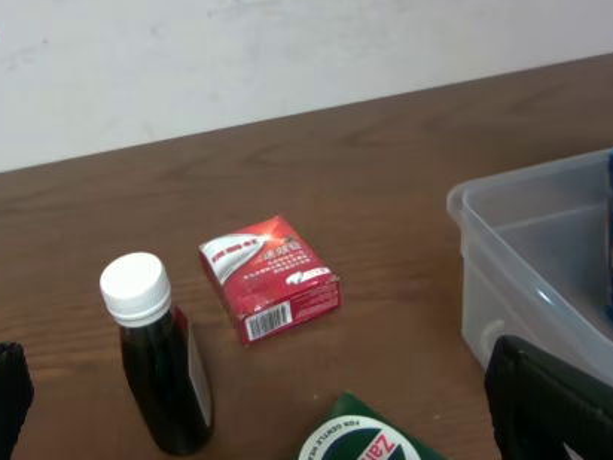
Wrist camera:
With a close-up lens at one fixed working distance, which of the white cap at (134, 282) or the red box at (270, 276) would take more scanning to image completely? the red box
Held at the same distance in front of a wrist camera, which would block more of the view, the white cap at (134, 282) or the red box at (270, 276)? the red box
